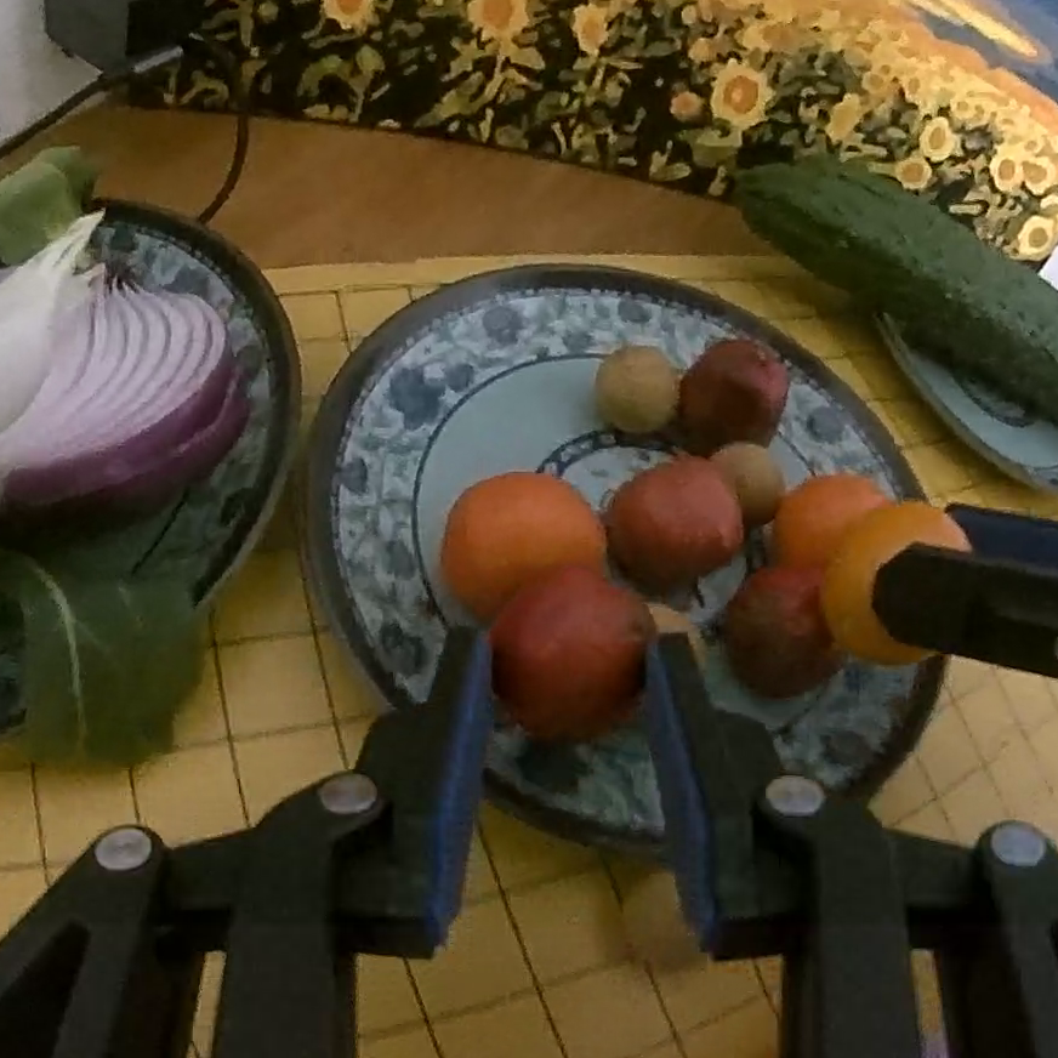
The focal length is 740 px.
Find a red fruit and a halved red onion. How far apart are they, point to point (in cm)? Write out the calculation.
Red fruit: at (572, 653), depth: about 12.1 cm
Halved red onion: at (106, 393), depth: about 12.2 cm
Difference across the image: about 9.9 cm
Depth difference = 12.2 - 12.1 = 0.1 cm
Distance = sqrt(difference across the image^2 + depth difference^2) = sqrt(9.9^2 + 0.1^2) = 9.9 cm
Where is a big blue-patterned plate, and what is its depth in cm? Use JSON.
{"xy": [375, 484], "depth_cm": 17.7}
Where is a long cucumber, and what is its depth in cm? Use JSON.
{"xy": [970, 307], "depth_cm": 24.9}
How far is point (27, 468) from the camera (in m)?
0.107
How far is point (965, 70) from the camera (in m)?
0.276
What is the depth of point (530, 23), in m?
0.271
